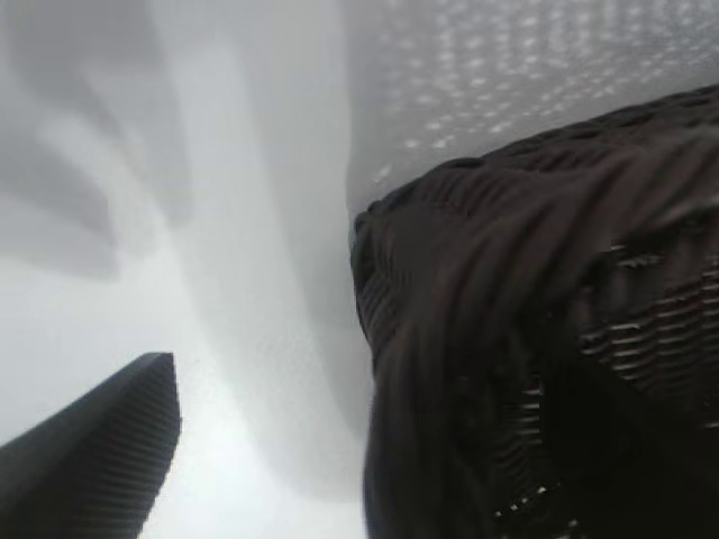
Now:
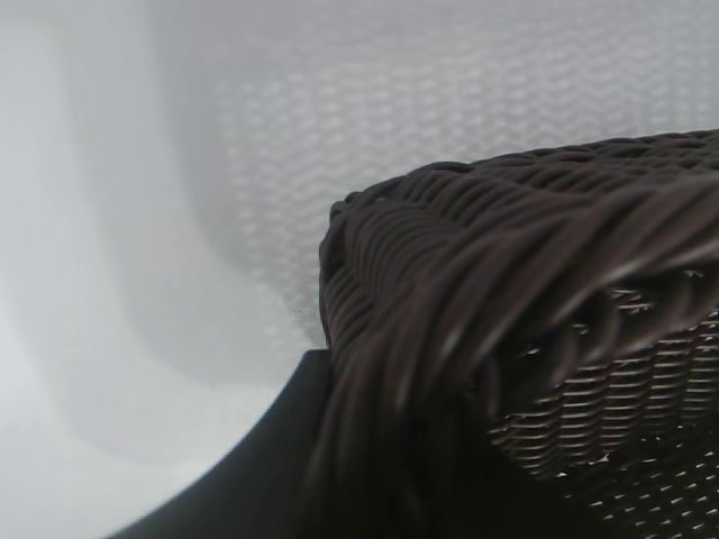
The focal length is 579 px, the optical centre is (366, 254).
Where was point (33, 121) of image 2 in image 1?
out of view
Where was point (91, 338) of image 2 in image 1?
[174, 108]
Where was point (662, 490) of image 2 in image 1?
out of view
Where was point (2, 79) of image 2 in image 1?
out of view
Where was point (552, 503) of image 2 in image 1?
on the gripper
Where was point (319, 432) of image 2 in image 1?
on the gripper
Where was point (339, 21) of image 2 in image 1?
out of view
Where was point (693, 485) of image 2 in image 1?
out of view
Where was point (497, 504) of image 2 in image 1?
on the gripper
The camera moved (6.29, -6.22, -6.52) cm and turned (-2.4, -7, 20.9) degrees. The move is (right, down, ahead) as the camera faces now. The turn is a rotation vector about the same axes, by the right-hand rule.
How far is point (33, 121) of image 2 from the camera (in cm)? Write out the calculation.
Same point in image 1: out of view, so can't triangulate
Estimated depth ≈ 21.0 cm
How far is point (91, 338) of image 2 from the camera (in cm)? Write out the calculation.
Same point in image 1: (174, 108)
Lens distortion: small
With the camera's turn undone = (174, 108) rotated by (2.4, 7, -20.9) degrees = (205, 152)
Disparity in y = 152 - 338 = -186 px
Pixels from centre = 152 - 254 = -102 px
Depth = (focal length · move down - pixels from centre · move ahead) / disparity = (579 · (-6.22) - (-102) · (-6.52)) / (-186) = (-3601.38 - 665.04) / (-186) = -4266.42 / (-186) = 22.9 cm
